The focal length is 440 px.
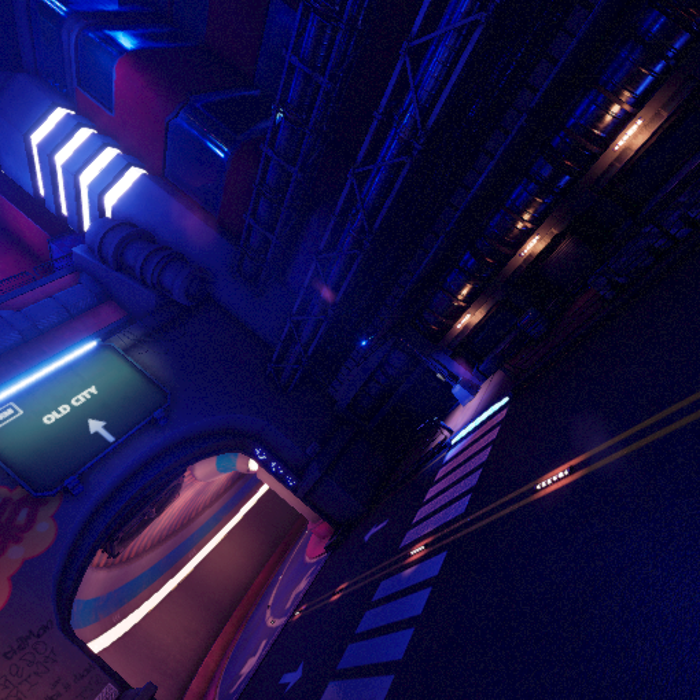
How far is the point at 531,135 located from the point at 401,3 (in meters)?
17.2

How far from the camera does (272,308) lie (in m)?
31.7

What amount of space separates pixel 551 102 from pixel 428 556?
14.7 m

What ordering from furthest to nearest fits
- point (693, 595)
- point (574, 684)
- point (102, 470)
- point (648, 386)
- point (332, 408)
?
point (332, 408), point (102, 470), point (648, 386), point (574, 684), point (693, 595)

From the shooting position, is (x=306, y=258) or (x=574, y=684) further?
(x=306, y=258)

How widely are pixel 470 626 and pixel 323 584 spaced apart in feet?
58.8

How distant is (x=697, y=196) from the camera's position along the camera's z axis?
431 inches

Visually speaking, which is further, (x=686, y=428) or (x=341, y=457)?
(x=341, y=457)

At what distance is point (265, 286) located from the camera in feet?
103

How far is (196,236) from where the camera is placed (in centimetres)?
3245

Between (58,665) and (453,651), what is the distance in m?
19.0

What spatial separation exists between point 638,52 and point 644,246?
5.88 meters

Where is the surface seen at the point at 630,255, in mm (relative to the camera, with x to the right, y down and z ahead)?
(8656, -2917, 12703)

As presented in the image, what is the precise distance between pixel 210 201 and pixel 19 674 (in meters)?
27.1

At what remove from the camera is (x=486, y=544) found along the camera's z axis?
10457 millimetres

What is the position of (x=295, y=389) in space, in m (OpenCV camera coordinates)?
(-3.62, 2.58, 30.92)

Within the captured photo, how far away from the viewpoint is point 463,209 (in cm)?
1325

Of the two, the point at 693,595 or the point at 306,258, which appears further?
the point at 306,258

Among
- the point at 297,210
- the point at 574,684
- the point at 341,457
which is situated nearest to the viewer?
the point at 574,684

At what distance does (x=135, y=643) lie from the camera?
36.2 metres

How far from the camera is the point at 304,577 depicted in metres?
32.7

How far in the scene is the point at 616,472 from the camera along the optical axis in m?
7.69

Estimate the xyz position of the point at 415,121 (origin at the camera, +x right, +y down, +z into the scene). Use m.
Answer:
(2.41, -8.38, 15.45)
